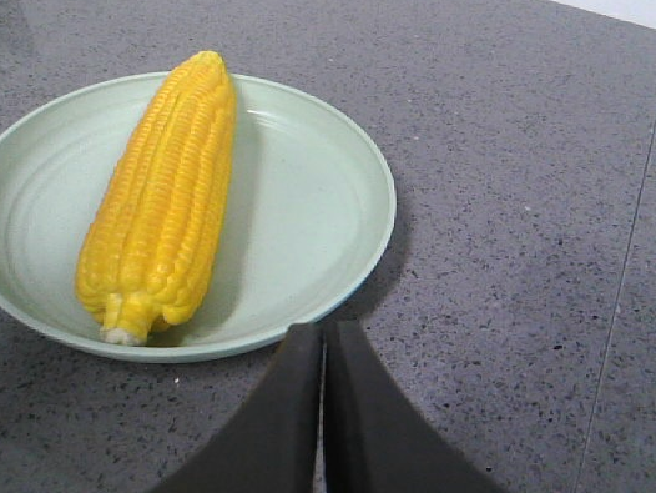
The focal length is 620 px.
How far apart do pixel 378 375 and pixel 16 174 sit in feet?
0.816

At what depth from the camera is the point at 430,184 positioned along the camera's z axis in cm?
32.4

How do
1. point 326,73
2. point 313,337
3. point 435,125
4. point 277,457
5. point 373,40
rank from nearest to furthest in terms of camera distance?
point 277,457 → point 313,337 → point 435,125 → point 326,73 → point 373,40

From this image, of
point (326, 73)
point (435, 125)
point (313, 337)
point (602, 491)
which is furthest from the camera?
point (326, 73)

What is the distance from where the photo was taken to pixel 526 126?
36.9cm

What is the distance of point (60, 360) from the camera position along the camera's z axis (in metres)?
0.237

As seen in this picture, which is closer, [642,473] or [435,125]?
[642,473]

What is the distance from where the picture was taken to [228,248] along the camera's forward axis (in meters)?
0.274

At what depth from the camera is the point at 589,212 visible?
320 mm

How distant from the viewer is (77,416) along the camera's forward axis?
0.727ft

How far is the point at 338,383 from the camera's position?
0.316 ft

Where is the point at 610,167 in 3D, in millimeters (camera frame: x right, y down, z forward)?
(158, -44, 347)

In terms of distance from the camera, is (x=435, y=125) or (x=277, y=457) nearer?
(x=277, y=457)

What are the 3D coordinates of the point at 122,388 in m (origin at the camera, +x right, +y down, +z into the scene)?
(-0.076, 0.052, 0.232)

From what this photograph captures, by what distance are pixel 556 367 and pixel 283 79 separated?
0.235 metres

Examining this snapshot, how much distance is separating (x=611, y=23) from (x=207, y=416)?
0.422 metres

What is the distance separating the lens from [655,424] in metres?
0.239

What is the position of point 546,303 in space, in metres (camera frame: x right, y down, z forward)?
(0.096, 0.025, 0.276)

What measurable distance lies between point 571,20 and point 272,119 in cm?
27.0

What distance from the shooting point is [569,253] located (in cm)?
29.8

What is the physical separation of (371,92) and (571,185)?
13.1 cm

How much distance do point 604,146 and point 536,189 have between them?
0.214ft

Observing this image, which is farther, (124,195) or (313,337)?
(124,195)
